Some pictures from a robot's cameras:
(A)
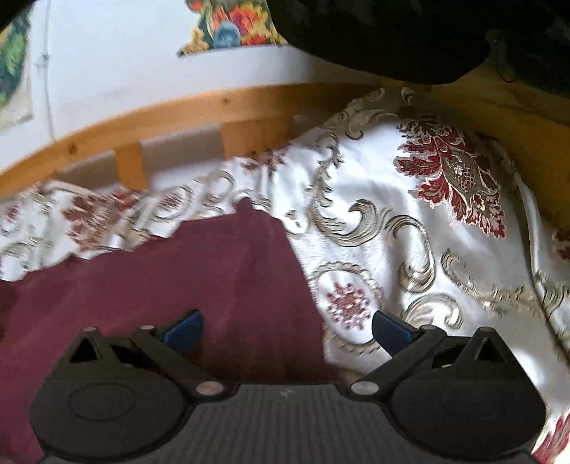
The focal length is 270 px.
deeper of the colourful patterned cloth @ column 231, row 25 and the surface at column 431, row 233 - the colourful patterned cloth @ column 231, row 25
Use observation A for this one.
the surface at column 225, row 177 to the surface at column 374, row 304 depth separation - 158 millimetres
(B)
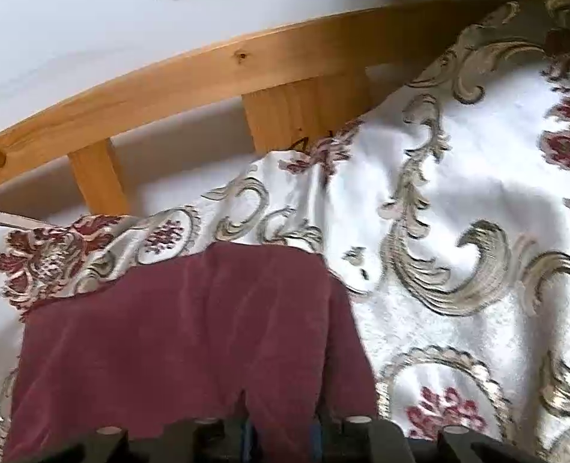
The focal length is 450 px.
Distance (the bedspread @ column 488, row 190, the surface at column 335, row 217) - 99 millimetres
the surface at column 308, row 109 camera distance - 413 millimetres
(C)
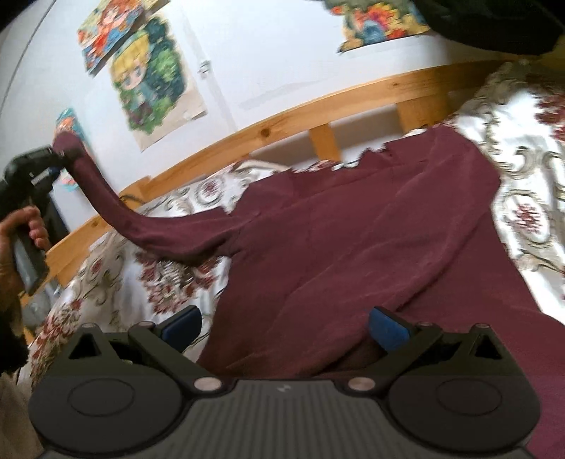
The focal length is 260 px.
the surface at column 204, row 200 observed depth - 507 millimetres
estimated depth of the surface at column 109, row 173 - 738 millimetres
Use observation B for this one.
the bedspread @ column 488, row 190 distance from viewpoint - 222 millimetres
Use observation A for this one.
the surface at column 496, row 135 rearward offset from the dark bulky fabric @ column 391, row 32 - 109 millimetres
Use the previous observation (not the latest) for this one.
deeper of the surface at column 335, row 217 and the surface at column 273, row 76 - the surface at column 273, row 76
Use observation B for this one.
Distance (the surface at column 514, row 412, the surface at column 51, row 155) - 459 millimetres
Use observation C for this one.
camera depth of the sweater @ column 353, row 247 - 298 millimetres
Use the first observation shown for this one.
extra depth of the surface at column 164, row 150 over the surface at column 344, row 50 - 206 millimetres
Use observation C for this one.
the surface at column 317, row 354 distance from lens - 216 millimetres
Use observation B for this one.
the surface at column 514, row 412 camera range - 156 millimetres
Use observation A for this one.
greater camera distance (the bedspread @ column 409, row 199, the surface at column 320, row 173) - the surface at column 320, row 173
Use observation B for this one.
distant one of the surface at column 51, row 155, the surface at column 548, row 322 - the surface at column 51, row 155
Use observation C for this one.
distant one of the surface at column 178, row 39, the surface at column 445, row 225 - the surface at column 178, row 39
